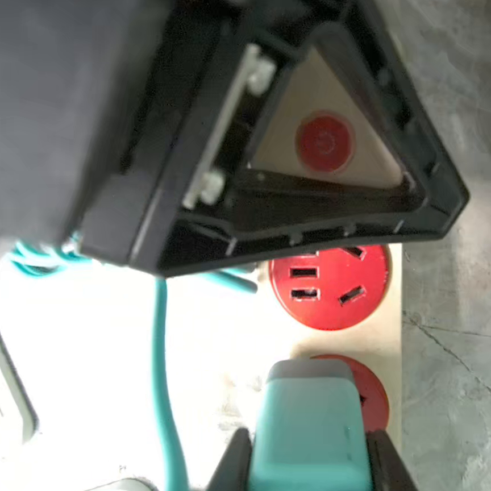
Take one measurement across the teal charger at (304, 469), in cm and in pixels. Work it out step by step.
Real size ≈ 2.3 cm
Edge pixels: (249, 469), (370, 469)
Size in pixels = 370 − 249 = 121 px
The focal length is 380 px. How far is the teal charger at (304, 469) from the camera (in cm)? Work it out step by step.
Depth = focal length × real size ÷ size in pixels = 380 × 2.3 ÷ 121 = 7.2 cm
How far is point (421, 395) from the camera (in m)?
0.15
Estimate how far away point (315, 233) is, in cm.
9.2
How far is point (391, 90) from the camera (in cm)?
8.1
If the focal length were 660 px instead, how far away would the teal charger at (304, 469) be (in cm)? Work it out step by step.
Depth = focal length × real size ÷ size in pixels = 660 × 2.3 ÷ 121 = 12.5 cm
